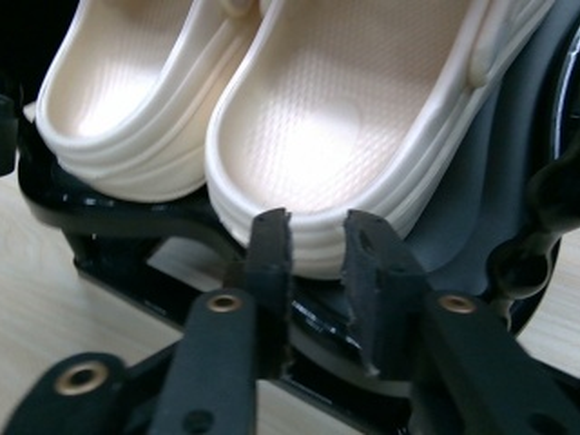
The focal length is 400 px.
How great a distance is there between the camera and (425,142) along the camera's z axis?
0.14 metres

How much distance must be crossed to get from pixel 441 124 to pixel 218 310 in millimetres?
105

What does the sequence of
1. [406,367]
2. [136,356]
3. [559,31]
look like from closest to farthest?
1. [406,367]
2. [559,31]
3. [136,356]

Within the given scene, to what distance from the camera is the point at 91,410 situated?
5.4cm

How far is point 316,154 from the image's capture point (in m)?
0.16

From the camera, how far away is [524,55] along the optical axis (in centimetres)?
19.6

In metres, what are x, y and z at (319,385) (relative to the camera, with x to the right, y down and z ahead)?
(0.017, 0.096, 0.227)

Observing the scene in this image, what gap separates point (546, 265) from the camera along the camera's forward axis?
112 millimetres

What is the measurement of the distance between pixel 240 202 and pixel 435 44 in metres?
0.10

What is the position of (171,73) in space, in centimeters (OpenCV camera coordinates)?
(-5.0, -6.1, 16.5)

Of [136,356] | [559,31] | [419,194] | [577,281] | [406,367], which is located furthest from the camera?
[577,281]

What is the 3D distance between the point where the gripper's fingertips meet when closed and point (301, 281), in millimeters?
49

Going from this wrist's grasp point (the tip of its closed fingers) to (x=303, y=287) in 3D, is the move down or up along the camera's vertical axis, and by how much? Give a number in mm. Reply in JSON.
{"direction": "down", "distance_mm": 21}

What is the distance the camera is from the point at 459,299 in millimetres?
75

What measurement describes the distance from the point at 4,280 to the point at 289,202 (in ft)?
0.86

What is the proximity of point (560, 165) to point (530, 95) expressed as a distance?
0.12 meters

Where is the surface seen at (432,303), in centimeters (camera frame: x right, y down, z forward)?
(2.6, 1.6, 7.4)

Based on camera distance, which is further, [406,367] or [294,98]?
[294,98]

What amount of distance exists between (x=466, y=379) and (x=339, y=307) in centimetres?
9.4

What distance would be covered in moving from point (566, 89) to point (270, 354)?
0.18 m

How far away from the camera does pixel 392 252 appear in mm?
85

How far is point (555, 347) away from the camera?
0.846 ft

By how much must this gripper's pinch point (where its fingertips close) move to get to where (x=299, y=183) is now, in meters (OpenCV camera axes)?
(-0.003, -0.020, 0.042)

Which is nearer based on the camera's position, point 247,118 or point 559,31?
point 247,118

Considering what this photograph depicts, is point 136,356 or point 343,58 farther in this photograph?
point 136,356

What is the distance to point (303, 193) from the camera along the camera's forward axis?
0.15 meters

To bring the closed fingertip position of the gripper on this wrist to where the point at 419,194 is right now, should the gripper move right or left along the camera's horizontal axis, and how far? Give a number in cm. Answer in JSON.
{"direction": "right", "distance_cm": 4.1}
